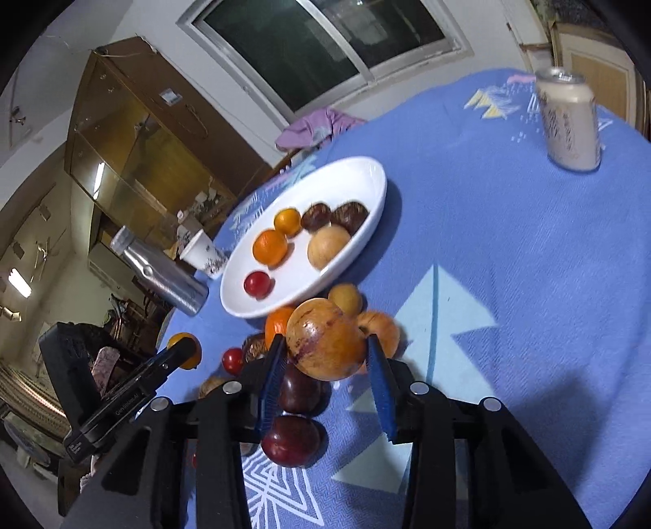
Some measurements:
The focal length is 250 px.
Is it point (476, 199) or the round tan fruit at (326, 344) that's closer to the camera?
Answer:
The round tan fruit at (326, 344) is in front.
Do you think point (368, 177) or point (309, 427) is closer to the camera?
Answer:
Point (309, 427).
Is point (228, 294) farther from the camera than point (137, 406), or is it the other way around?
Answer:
Looks like point (228, 294).
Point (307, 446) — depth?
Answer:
About 0.133 m from the camera.
